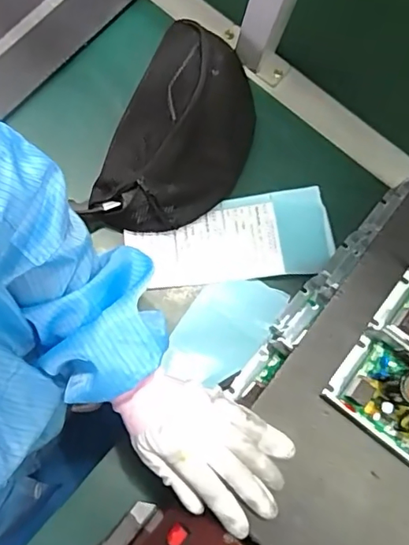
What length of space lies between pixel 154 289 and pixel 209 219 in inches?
4.35

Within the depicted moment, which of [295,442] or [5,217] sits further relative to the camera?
[295,442]

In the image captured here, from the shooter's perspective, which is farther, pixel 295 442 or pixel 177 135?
pixel 177 135

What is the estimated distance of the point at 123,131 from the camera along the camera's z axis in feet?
1.920

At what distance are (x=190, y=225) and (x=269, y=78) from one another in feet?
0.747

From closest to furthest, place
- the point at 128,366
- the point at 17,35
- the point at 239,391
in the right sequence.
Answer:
the point at 128,366 → the point at 239,391 → the point at 17,35

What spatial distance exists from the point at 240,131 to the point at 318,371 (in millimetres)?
291

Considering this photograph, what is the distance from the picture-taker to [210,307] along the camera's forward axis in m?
0.610

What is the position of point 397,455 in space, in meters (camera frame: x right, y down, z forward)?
(0.159, 0.154, 0.470)

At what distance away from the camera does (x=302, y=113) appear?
688 mm

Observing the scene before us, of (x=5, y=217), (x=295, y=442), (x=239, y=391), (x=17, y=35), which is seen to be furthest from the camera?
(x=17, y=35)

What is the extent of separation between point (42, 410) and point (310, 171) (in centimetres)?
43.6

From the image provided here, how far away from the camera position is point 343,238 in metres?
0.646

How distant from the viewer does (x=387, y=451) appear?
0.473m

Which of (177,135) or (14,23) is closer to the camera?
(177,135)

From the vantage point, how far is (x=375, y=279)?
508 millimetres

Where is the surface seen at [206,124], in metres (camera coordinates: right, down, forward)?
(-0.001, -0.170, 0.588)

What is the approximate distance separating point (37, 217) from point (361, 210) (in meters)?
0.420

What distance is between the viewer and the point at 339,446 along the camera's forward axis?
0.472m

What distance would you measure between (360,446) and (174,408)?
16.4 cm

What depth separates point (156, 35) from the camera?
692mm

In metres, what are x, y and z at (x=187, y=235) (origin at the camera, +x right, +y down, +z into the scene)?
(-0.025, -0.046, 0.629)

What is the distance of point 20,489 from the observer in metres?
0.578
